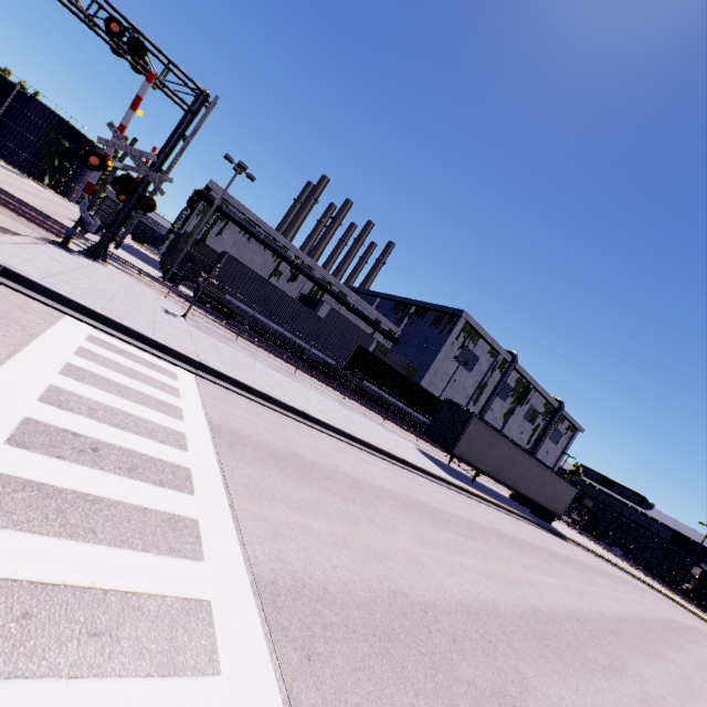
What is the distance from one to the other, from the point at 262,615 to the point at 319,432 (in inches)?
323

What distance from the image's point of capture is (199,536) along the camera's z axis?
3660 mm

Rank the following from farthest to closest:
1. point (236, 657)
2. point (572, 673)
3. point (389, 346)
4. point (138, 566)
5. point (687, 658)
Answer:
point (389, 346) → point (687, 658) → point (572, 673) → point (138, 566) → point (236, 657)

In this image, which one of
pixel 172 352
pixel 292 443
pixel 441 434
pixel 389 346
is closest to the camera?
pixel 292 443

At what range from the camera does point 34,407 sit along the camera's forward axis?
403cm

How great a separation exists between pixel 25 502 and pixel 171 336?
8.16m

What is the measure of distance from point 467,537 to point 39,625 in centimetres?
1017

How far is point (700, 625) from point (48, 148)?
10582 cm

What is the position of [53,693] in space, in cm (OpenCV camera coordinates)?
(-160, 181, 189)

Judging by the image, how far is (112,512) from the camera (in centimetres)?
328

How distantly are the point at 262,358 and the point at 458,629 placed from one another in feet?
53.5

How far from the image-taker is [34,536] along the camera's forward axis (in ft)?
8.61

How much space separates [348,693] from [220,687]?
117 cm

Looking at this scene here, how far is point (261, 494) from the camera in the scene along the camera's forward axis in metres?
5.25

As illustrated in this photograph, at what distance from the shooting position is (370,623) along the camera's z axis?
3.97 meters

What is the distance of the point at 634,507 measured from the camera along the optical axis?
57594mm

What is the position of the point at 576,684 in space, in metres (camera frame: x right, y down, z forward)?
(3.51, 5.21, 5.57)

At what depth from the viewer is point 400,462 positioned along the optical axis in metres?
14.6

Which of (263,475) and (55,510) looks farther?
(263,475)

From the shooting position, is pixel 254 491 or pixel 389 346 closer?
pixel 254 491

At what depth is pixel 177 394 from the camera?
277 inches

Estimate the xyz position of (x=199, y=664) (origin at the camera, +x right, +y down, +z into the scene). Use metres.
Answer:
(-1.08, 2.17, 2.47)
